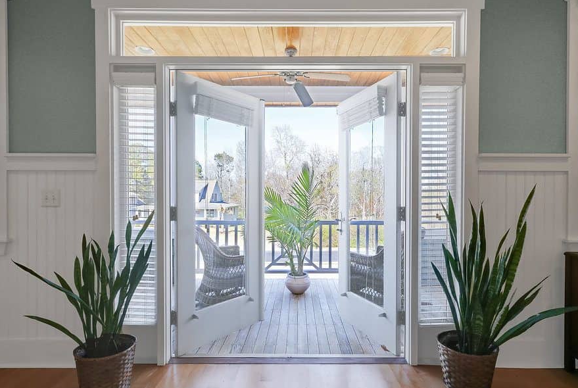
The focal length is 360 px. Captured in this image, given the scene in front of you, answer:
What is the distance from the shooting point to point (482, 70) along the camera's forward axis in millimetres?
2457

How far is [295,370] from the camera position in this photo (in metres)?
2.45

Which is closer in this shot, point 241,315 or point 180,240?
point 180,240

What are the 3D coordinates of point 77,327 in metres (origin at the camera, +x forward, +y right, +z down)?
(2.51, -1.45, 0.91)

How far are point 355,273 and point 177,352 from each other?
63.5 inches

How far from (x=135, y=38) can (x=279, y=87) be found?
8.09 feet

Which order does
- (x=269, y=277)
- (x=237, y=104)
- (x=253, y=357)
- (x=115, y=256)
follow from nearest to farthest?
(x=115, y=256) → (x=253, y=357) → (x=237, y=104) → (x=269, y=277)

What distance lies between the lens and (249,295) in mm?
3321

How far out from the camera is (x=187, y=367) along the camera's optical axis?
2.49 metres

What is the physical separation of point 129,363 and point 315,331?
5.18 ft

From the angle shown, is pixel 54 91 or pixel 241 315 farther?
pixel 241 315

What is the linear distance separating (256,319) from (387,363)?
1.33 m

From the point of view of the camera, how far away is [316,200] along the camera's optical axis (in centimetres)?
582

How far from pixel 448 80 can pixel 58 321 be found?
10.3 ft

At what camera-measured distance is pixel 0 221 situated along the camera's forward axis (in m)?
2.49

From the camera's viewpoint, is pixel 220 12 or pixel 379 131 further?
pixel 379 131

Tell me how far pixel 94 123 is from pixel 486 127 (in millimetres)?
2684

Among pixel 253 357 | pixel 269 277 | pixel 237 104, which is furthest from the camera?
pixel 269 277

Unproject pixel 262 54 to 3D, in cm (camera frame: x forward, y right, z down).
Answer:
(289, -21, -111)

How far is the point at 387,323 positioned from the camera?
275 centimetres

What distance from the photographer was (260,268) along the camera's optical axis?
11.2ft

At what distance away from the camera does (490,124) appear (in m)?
2.47

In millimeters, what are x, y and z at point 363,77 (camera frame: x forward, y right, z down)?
(4059, 842, -1301)
